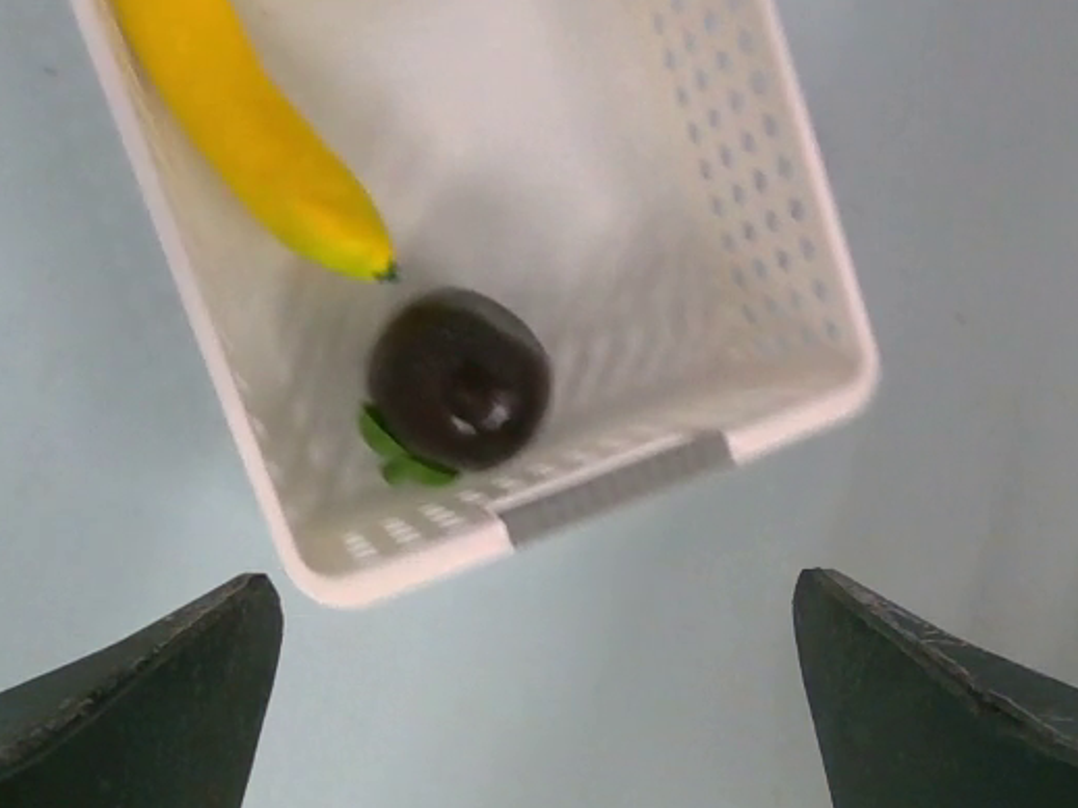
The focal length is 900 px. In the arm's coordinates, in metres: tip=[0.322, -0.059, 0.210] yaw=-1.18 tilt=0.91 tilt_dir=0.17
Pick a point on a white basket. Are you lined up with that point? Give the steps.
White basket: pixel (566, 121)
Going straight down, the gripper lands at: (429, 555)
Error right in the image ~ 0.067 m
Error up in the image ~ 0.169 m
Image right, in the arm's axes = (cos(yaw), sin(yaw)) = (cos(-1.18), sin(-1.18)) = (0.381, -0.925)
Image up, in the arm's axes = (-sin(yaw), cos(yaw)) = (0.925, 0.381)
Move = error right * image right + error up * image up = 0.067 * (0.381, -0.925) + 0.169 * (0.925, 0.381) = (0.182, 0.002) m
Goal = tip + move = (0.322, -0.059) + (0.182, 0.002) = (0.504, -0.057) m
Distance to move = sqrt(0.182**2 + 0.002**2) = 0.182 m
Lined up (within 0.02 m)? 0.182 >= 0.02, so no
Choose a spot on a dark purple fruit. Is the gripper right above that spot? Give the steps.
Dark purple fruit: pixel (462, 364)
Going straight down, the gripper lands at: (429, 555)
Error right in the image ~ 0.014 m
Error up in the image ~ 0.060 m
Image right, in the arm's axes = (cos(yaw), sin(yaw)) = (cos(-1.18), sin(-1.18)) = (0.381, -0.925)
Image up, in the arm's axes = (-sin(yaw), cos(yaw)) = (0.925, 0.381)
Move = error right * image right + error up * image up = 0.014 * (0.381, -0.925) + 0.060 * (0.925, 0.381) = (0.061, 0.010) m
Goal = tip + move = (0.322, -0.059) + (0.061, 0.010) = (0.383, -0.049) m
Distance to move = sqrt(0.061**2 + 0.010**2) = 0.062 m
Lined up (within 0.02 m)? 0.062 >= 0.02, so no
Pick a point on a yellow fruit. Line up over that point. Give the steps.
Yellow fruit: pixel (248, 129)
Going straight down, the gripper lands at: (429, 555)
Error right in the image ~ -0.053 m
Error up in the image ~ 0.137 m
Image right, in the arm's axes = (cos(yaw), sin(yaw)) = (cos(-1.18), sin(-1.18)) = (0.381, -0.925)
Image up, in the arm's axes = (-sin(yaw), cos(yaw)) = (0.925, 0.381)
Move = error right * image right + error up * image up = -0.053 * (0.381, -0.925) + 0.137 * (0.925, 0.381) = (0.107, 0.101) m
Goal = tip + move = (0.322, -0.059) + (0.107, 0.101) = (0.429, 0.042) m
Distance to move = sqrt(0.107**2 + 0.101**2) = 0.147 m
Lined up before moving (within 0.02 m)? 0.147 >= 0.02, so no
